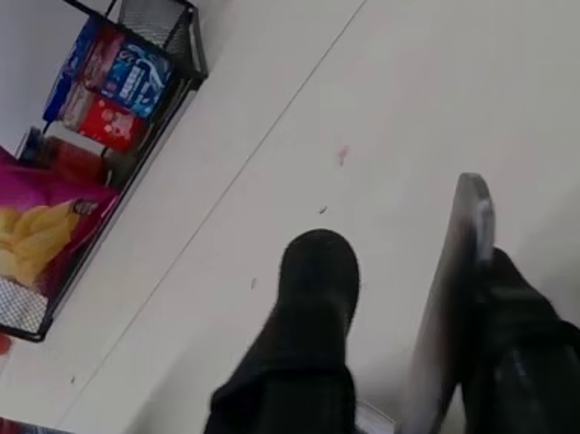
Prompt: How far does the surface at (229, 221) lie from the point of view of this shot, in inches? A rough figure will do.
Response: 12 in

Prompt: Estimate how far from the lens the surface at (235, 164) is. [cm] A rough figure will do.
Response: 32 cm

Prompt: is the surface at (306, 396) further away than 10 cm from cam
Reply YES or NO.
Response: NO

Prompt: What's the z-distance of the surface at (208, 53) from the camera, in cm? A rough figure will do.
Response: 47 cm

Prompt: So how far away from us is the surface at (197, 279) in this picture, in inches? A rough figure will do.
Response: 12 in

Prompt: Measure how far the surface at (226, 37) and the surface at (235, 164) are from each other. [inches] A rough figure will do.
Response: 7 in

